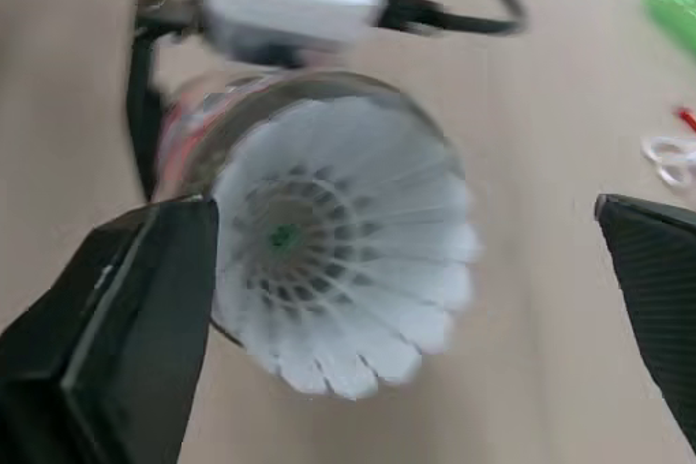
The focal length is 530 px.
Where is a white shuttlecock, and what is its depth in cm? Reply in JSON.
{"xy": [348, 240], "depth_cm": 16.4}
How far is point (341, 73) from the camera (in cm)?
13.5
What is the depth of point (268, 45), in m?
0.158
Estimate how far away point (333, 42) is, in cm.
16.1
